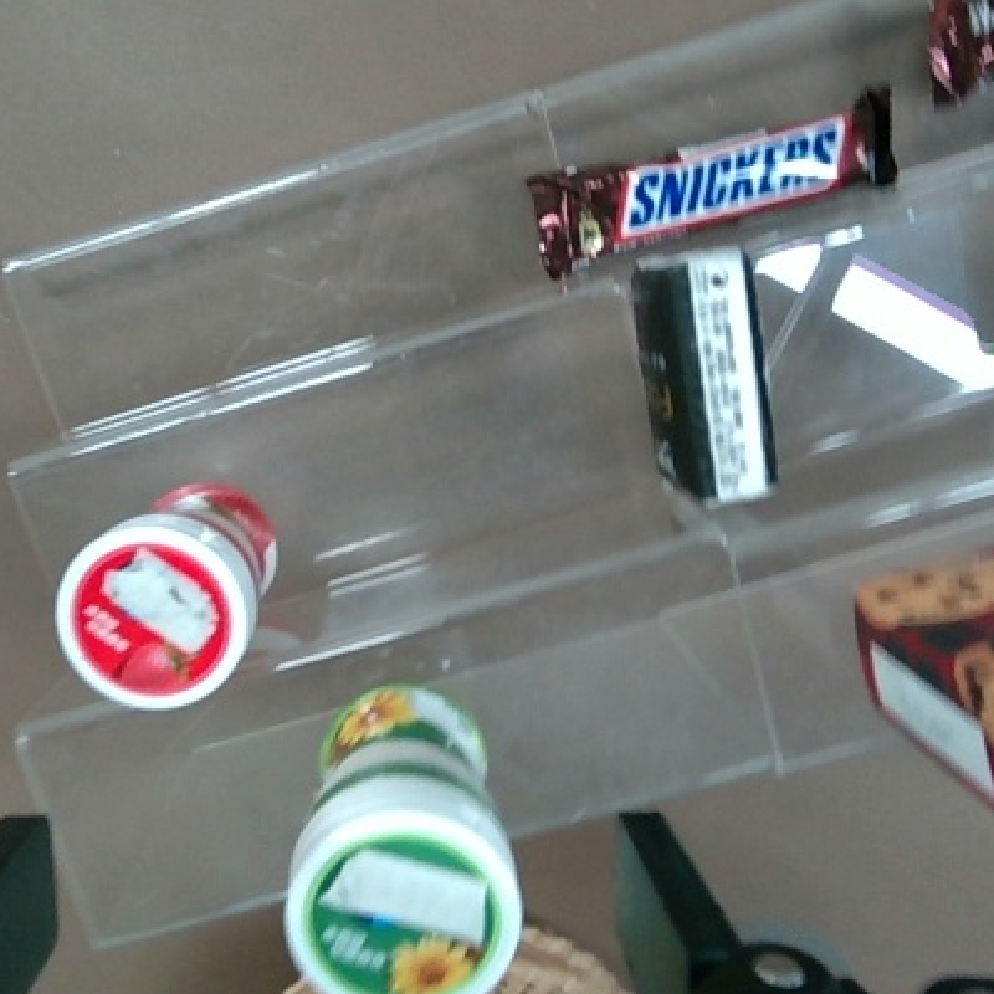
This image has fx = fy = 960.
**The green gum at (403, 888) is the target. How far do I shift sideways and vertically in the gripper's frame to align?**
Right 1.0cm; down 4.3cm

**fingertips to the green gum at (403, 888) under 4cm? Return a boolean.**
False

